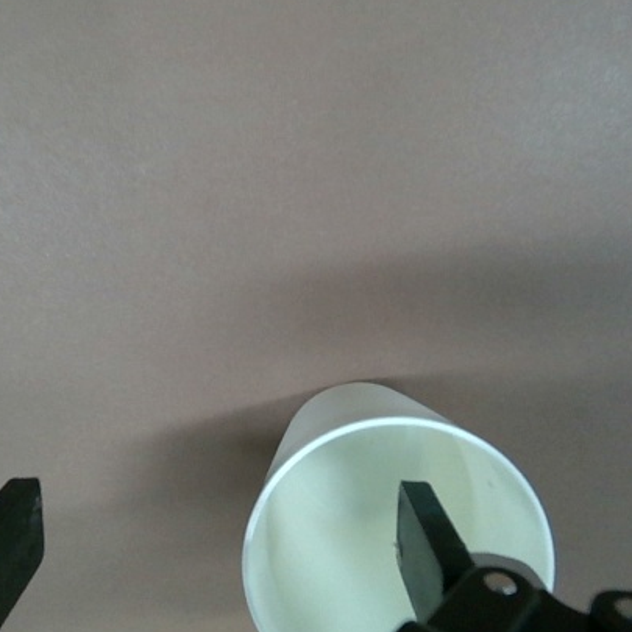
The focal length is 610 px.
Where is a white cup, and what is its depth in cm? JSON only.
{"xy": [312, 590], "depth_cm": 19.2}
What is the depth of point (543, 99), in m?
0.22
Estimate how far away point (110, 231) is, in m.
0.23
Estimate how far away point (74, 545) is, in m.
0.24
